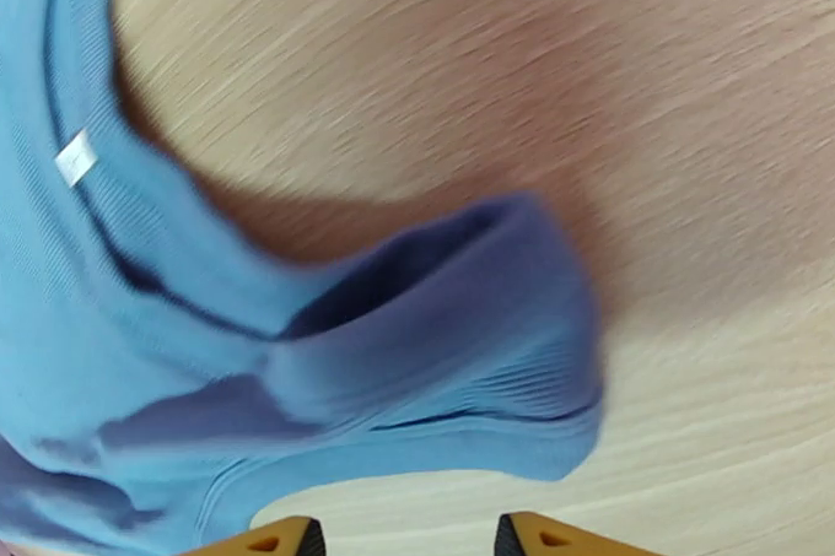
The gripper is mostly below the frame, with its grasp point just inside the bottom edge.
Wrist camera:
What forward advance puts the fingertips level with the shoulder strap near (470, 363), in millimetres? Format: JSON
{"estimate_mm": 36}
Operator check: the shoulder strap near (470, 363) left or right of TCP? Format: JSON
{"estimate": "right"}
